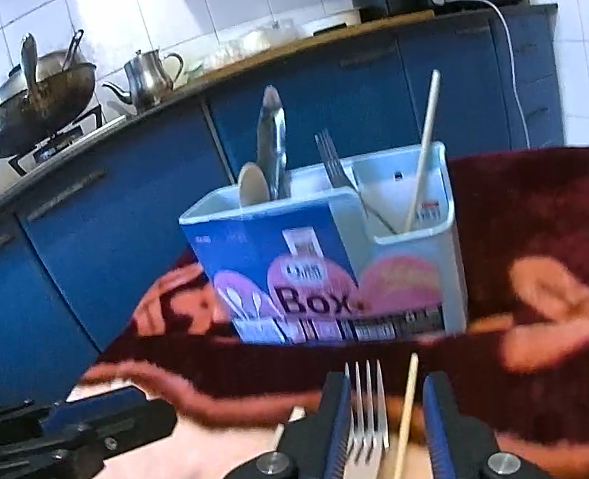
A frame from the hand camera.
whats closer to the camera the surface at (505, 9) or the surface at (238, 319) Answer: surface at (238, 319)
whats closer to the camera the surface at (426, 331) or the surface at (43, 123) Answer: surface at (426, 331)
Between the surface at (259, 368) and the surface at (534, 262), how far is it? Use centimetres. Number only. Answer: 22.5
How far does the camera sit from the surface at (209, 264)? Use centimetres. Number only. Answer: 30.2
